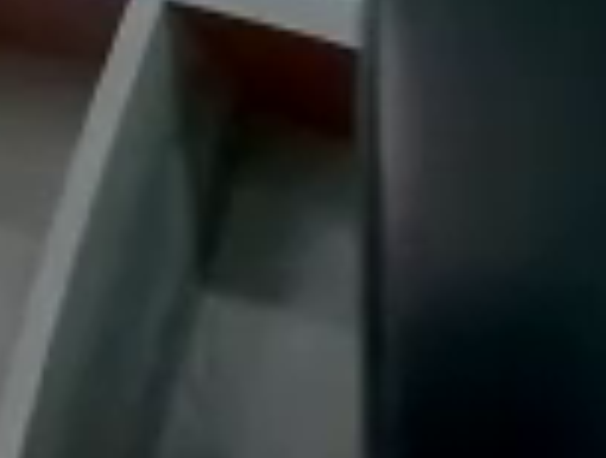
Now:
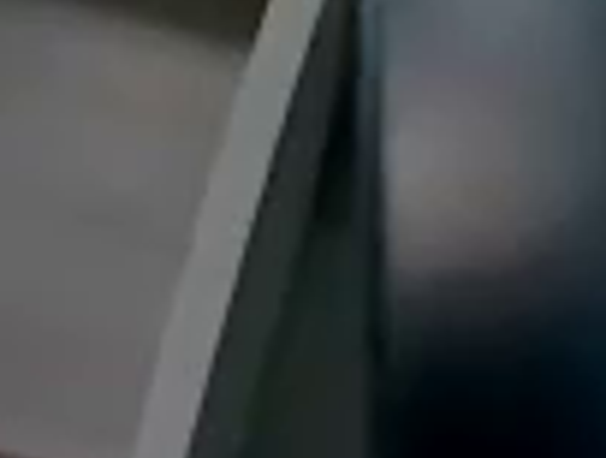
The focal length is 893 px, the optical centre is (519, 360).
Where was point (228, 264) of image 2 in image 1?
[47, 334]
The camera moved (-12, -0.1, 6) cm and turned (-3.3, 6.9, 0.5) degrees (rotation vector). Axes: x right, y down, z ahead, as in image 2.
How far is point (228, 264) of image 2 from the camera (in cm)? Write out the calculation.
In image 1: (47, 334)
Lens distortion: too large to triangulate
Depth by eye ≈ 18.7 cm
